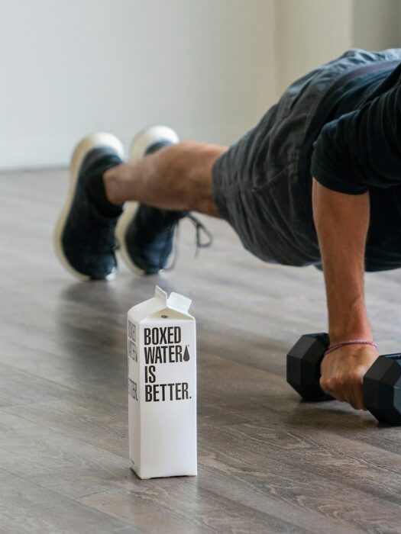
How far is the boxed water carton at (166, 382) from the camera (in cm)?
247.9
